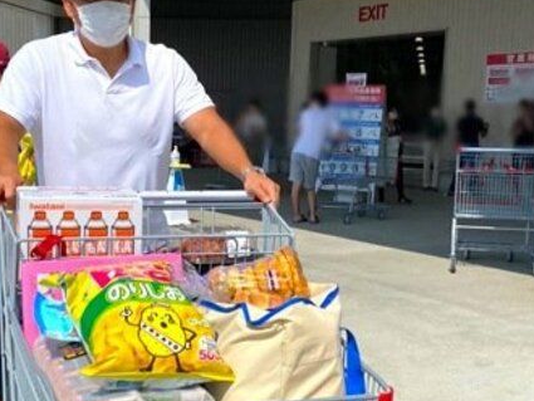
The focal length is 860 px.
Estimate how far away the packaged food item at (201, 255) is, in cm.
287.3
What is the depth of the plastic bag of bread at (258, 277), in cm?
231.8
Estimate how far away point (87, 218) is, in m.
2.543
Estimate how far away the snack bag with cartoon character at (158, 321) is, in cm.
186.7
